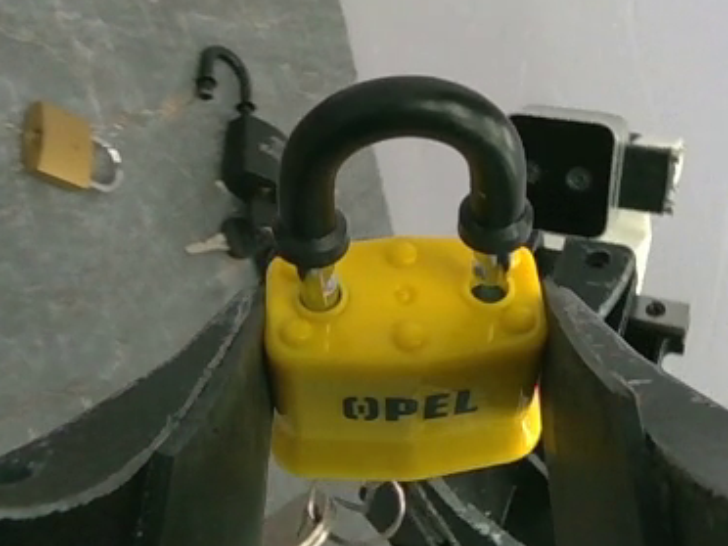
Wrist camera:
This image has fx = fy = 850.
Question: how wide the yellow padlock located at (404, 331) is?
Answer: 42 millimetres.

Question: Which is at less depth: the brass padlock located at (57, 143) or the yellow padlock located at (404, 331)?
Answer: The yellow padlock.

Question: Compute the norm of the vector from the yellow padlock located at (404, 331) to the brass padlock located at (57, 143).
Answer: 326 millimetres.

